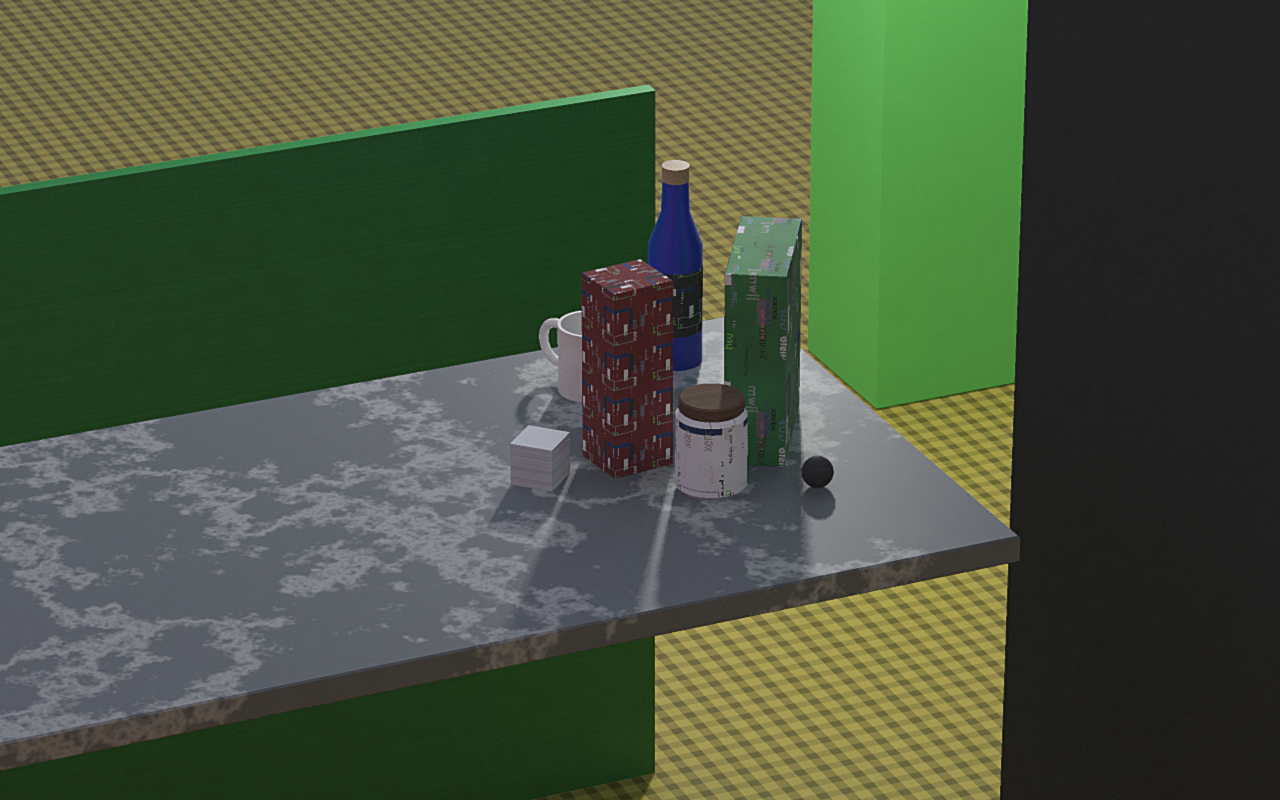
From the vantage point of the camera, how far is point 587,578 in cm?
471.5

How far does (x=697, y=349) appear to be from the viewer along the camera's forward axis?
16.976ft

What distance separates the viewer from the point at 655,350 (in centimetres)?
488.9

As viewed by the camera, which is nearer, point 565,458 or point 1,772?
point 565,458

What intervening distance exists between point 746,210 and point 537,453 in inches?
107.43

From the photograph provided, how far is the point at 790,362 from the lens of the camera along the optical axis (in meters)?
4.951

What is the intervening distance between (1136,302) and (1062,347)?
20.1 cm

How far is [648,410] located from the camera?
4.913 meters

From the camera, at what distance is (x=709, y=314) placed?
7197 millimetres

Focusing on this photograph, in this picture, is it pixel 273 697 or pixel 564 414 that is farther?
pixel 564 414

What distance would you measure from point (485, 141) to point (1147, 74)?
0.812 meters

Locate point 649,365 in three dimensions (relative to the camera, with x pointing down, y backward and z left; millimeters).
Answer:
(-36, -4892, -10)

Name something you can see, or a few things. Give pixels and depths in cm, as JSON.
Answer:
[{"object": "bottle", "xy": [680, 263], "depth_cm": 511.8}, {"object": "jar", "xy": [711, 442], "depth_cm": 484.2}]

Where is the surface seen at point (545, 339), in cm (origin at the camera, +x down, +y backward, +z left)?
(-6.6, -514.6, 10.3)

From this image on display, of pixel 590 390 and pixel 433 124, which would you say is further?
pixel 433 124

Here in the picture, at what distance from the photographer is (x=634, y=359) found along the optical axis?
487.9 centimetres

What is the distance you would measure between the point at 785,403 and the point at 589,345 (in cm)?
21.3

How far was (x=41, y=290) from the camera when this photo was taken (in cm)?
529.3
